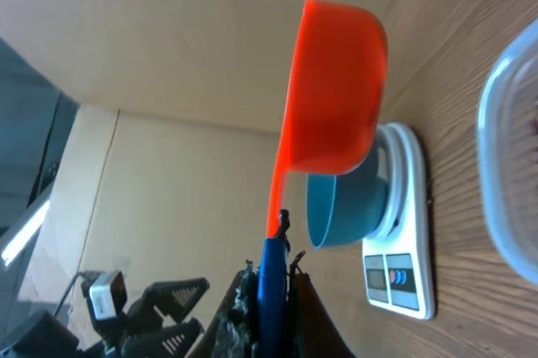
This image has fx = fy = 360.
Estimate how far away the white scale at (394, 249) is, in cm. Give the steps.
Actual size ≈ 21.0 cm
Edge pixels: (388, 124), (400, 312)
Size in the image = sqrt((400 - 388)^2 + (312 - 124)^2) = 188 px
Depth = focal length * actual size / size in the image = 360 * 21.0 / 188 = 40.2 cm
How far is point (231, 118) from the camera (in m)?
1.126
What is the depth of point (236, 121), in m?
1.143
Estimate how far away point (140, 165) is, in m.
1.187
